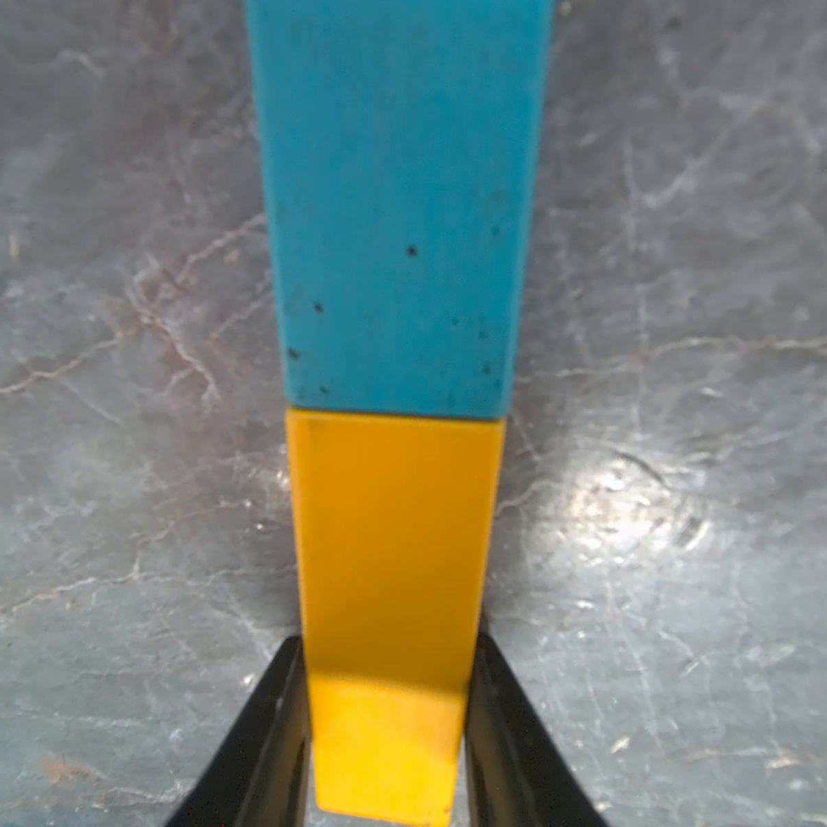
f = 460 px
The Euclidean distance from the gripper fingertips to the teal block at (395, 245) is 3.1 in.
